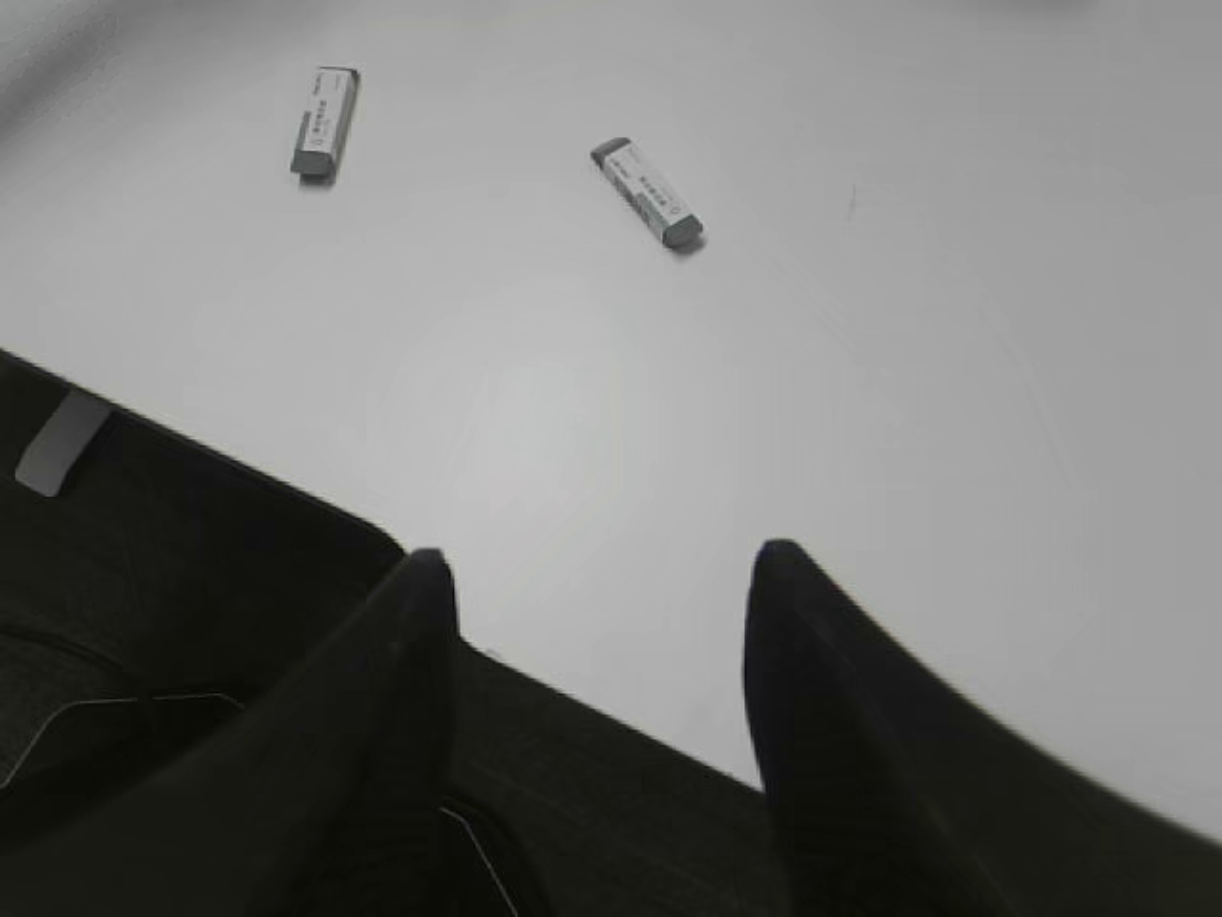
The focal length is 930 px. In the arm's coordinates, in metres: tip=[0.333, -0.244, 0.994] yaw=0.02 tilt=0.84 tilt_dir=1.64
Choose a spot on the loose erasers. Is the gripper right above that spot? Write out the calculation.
Loose erasers: at (327, 119)
Where the gripper would land: (639, 809)
Gap right in the picture ~ -0.124 m
Gap up in the picture ~ 0.258 m
Picture right, in the arm's axes = (cos(yaw), sin(yaw)) = (cos(0.02), sin(0.02)) = (1.000, 0.020)
Picture up, in the arm's axes = (-sin(yaw), cos(yaw)) = (-0.020, 1.000)
Move = gap right * picture right + gap up * picture up = -0.124 * (1.000, 0.020) + 0.258 * (-0.020, 1.000) = (-0.129, 0.256) m
New position = tip + move = (0.333, -0.244) + (-0.129, 0.256) = (0.204, 0.012) m
Length of the move = sqrt((-0.129)**2 + 0.256**2) = 0.287 m
Lined up (within 0.02 m)? 0.287 >= 0.02, so no
